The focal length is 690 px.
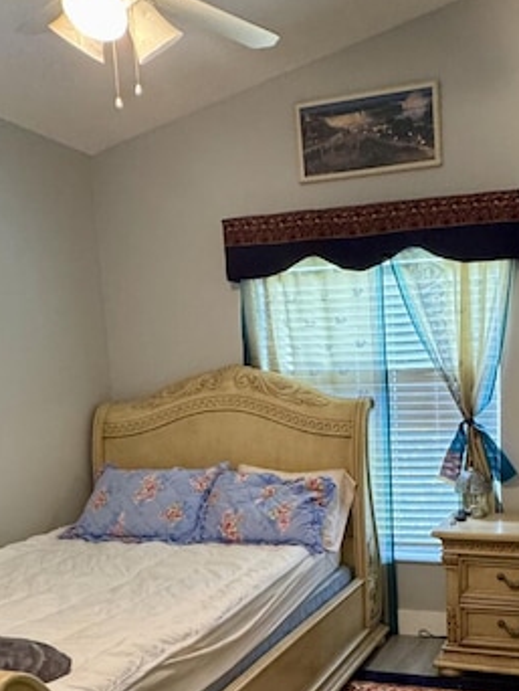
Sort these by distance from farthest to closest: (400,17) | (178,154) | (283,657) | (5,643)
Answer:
1. (178,154)
2. (400,17)
3. (283,657)
4. (5,643)

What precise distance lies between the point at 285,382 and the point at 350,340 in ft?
1.25

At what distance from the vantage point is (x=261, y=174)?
3653 mm

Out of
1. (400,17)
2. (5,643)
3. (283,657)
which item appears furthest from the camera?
(400,17)

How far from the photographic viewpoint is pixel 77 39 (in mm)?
2323

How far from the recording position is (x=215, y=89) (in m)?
3.69

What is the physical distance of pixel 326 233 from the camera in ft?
11.0

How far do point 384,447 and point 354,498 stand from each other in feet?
1.16

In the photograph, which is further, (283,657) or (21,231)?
(21,231)

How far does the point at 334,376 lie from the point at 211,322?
0.74 m

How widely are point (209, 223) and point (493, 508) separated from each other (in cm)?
202

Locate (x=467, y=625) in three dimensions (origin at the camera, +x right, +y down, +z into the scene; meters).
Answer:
(0.89, 1.22, 2.71)

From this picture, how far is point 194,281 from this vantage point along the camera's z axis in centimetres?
384

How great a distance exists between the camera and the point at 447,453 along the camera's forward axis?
312 centimetres

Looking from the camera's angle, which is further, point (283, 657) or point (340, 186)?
point (340, 186)

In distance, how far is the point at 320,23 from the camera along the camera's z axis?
10.5 feet

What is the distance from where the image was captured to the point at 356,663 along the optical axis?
2.87m

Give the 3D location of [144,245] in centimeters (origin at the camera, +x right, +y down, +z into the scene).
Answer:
(-54, -47, 399)

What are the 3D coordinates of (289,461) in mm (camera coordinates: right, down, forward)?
(164, 583, 3346)

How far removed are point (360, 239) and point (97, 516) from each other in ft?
5.86

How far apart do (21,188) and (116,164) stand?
22.2 inches

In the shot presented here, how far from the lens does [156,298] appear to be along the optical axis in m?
3.96
